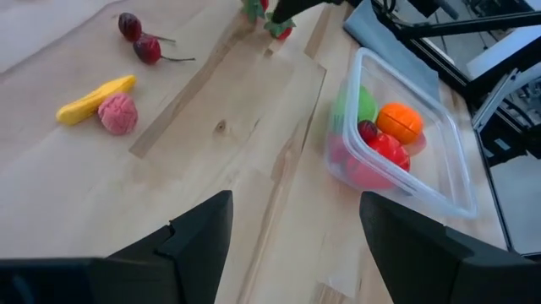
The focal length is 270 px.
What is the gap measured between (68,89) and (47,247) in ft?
0.37

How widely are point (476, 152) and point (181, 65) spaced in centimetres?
55.8

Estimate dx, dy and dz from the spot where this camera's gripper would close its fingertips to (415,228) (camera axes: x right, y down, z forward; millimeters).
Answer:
(28, 1, -37)

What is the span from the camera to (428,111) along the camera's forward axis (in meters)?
0.36

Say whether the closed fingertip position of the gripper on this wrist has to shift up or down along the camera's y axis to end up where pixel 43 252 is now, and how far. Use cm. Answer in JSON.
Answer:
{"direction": "down", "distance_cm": 3.5}

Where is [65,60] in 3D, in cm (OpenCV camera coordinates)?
(-16.0, -7.3, 20.9)

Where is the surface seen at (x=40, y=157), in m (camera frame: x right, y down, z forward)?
(-0.147, 0.002, 0.171)

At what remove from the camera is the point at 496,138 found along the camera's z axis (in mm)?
690

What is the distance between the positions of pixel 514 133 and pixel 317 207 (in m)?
0.70

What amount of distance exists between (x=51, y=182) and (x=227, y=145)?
0.13 meters

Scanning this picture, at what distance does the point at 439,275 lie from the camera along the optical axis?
6.3 cm

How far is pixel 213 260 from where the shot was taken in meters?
0.08

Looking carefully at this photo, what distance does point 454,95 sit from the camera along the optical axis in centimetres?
62.8

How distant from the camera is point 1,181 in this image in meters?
0.16

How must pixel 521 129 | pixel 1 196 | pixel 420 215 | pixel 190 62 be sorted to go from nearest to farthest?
pixel 420 215, pixel 1 196, pixel 190 62, pixel 521 129

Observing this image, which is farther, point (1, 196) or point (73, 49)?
point (73, 49)

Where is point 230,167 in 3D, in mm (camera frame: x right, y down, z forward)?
(-36, 11, 236)

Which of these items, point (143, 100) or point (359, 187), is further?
point (359, 187)

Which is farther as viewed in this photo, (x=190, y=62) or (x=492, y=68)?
(x=492, y=68)

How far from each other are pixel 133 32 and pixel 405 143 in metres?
0.30

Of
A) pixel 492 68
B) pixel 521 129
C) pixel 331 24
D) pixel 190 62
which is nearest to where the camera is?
pixel 190 62

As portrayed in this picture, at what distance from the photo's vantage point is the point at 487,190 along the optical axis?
46.6 centimetres

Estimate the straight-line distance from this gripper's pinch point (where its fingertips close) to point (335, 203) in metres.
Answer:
0.18

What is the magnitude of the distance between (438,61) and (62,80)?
700 millimetres

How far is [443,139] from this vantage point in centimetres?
35.2

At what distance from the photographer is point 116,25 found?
0.25 meters

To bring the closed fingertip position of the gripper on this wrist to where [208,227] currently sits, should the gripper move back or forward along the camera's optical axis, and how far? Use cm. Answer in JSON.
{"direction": "back", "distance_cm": 3.3}
